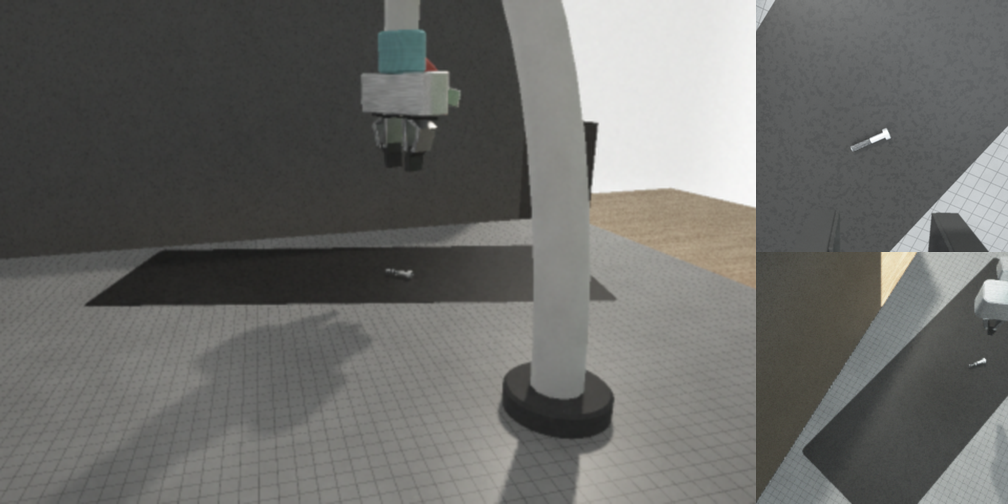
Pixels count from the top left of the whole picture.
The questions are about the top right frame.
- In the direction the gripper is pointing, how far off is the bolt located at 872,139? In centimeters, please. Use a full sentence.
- Ignoring sideways offset, the bolt located at 872,139 is ahead of the fingertips along the gripper's pointing direction by 15.0 cm.
